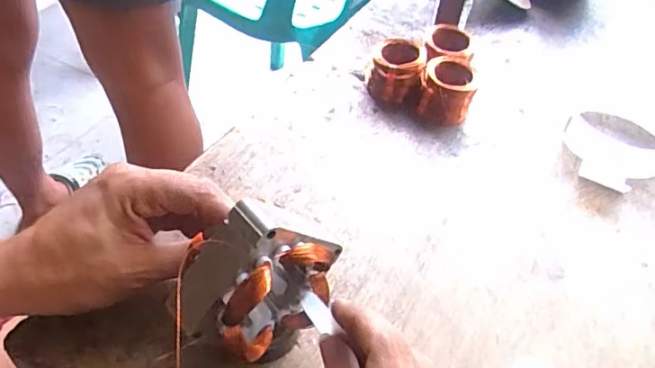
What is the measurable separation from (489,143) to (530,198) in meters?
0.064

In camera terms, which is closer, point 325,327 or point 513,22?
point 325,327

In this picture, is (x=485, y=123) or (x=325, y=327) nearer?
(x=325, y=327)

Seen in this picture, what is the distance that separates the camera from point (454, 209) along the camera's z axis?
42.2cm

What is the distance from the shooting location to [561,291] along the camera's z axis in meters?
0.375

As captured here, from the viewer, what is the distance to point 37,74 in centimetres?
163.0

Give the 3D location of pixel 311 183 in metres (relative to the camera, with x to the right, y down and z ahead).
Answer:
(-0.013, -0.001, 0.432)

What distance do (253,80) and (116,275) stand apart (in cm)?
102.7

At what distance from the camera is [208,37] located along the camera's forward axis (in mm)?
1202

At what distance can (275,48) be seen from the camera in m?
1.218

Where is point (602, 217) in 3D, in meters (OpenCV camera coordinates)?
(0.220, 0.027, 0.431)

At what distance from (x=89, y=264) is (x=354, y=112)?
0.926 feet

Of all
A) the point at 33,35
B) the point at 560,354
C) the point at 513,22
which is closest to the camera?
the point at 560,354

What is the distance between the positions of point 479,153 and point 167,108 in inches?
19.80

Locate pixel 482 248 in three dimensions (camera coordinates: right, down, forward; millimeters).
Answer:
(115, 48, 397)

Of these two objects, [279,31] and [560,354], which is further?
[279,31]

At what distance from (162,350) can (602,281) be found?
30.3cm

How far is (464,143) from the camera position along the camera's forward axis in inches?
18.79

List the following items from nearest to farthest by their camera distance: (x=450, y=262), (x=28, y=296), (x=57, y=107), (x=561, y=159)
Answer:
(x=28, y=296) < (x=450, y=262) < (x=561, y=159) < (x=57, y=107)

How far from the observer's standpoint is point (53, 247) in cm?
28.1

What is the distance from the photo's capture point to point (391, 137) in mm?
481

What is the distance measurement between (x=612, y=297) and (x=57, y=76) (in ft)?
5.516

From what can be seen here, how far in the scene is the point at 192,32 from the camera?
46.91 inches
